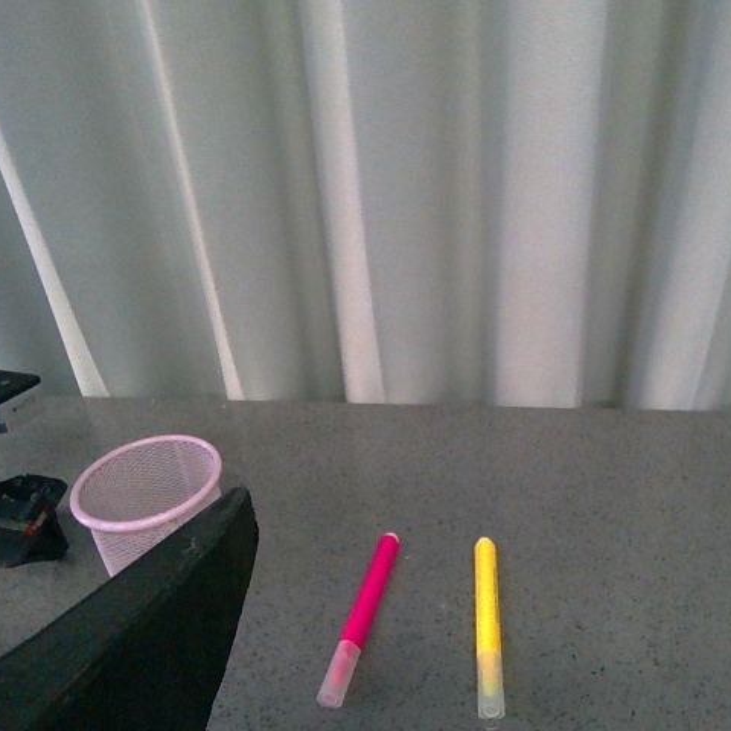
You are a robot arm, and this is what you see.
> How much reach is still needed along the approach axis to get level with the yellow marker?
A: 22.4 centimeters
B: 46.2 centimeters
C: 10.9 centimeters
A
> What's the sideways correction so the jaws line up with the pink pen?
A: left by 7.4 centimeters
B: right by 7.4 centimeters
A
